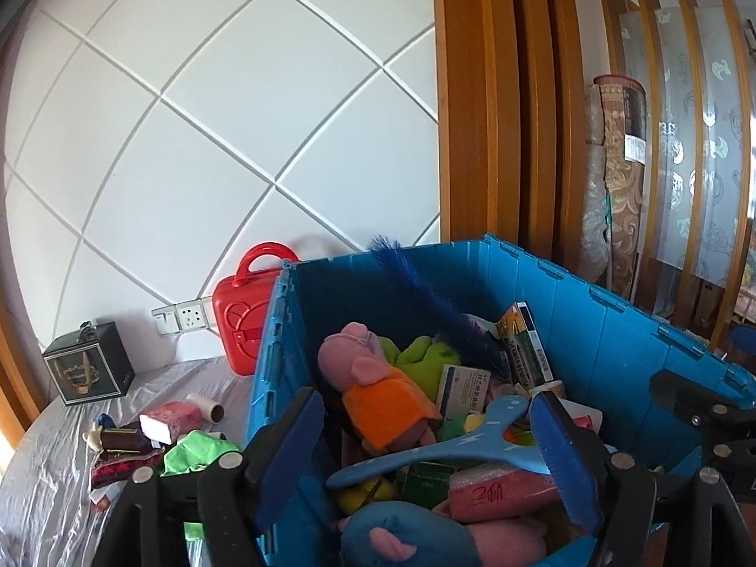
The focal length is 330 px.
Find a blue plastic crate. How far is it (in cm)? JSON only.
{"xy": [614, 328], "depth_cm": 34.3}
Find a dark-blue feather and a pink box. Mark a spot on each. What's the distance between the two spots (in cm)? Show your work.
Dark-blue feather: at (440, 307), depth ≈ 49.2 cm
Pink box: at (172, 419), depth ≈ 45.6 cm
Gap across the image ≈ 53.2 cm
Depth gap = 49.2 - 45.6 = 3.6 cm
Total distance = sqrt(gap across the image^2 + depth gap^2) = sqrt(53.2^2 + 3.6^2) = 53.3 cm
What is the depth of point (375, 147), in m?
0.768
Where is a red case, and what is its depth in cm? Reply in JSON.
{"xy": [246, 318], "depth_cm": 62.9}
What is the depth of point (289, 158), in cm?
69.2
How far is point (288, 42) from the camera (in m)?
0.566
